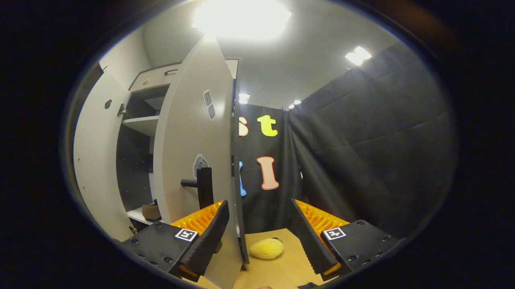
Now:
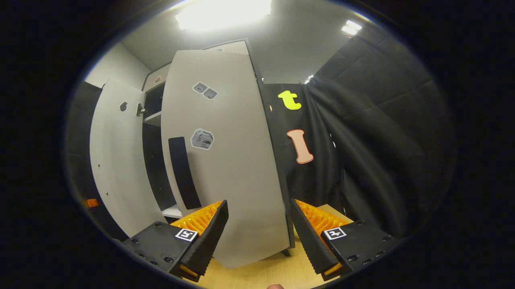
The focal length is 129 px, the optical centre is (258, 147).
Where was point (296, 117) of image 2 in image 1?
[270, 144]
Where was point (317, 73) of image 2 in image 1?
[302, 102]
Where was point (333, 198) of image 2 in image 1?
[293, 226]
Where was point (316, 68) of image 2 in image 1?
[302, 97]
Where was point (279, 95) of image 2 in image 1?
[258, 119]
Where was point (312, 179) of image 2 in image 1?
[275, 205]
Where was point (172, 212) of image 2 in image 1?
[135, 214]
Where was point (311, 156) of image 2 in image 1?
[277, 184]
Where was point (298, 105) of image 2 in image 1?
[275, 132]
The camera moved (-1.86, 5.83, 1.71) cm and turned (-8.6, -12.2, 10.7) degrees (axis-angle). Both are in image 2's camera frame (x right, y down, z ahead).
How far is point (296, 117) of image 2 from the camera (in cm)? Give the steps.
In image 1: (270, 144)
Lens distortion: too large to triangulate
Estimated depth ≈ 107.5 cm
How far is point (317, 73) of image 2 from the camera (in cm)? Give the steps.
In image 1: (302, 102)
Lens distortion: too large to triangulate
Estimated depth ≈ 101.4 cm
